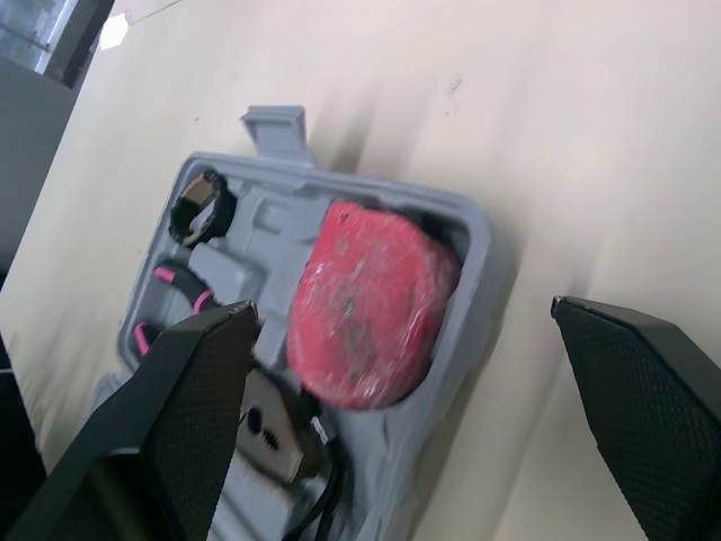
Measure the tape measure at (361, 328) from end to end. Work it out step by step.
Physical size ≈ 5.7 cm
Endpoints: (336, 406), (400, 215)
Size in the image = √((400 − 336)² + (406 − 215)²) = 201 px
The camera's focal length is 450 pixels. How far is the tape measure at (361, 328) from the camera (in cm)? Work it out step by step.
Depth = focal length × physical size / size in the image = 450 × 5.7 / 201 = 12.8 cm
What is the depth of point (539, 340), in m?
0.107
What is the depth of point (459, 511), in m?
0.109
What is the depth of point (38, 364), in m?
0.427
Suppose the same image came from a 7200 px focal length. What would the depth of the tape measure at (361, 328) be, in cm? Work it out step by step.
Depth = focal length × physical size / size in the image = 7200 × 5.7 / 201 = 204.2 cm
